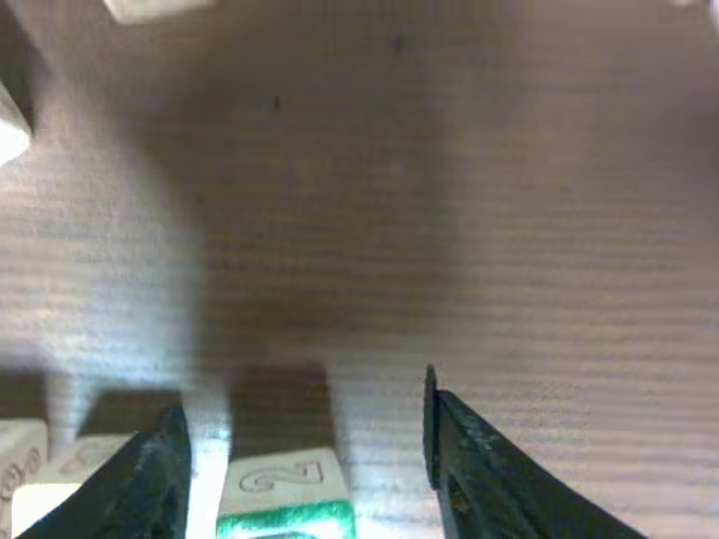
side shift to align with the green-lettered cube located at (283, 502) (mm; positive means right): -3
axial distance tip to the green-lettered cube located at (283, 502) (mm): 6
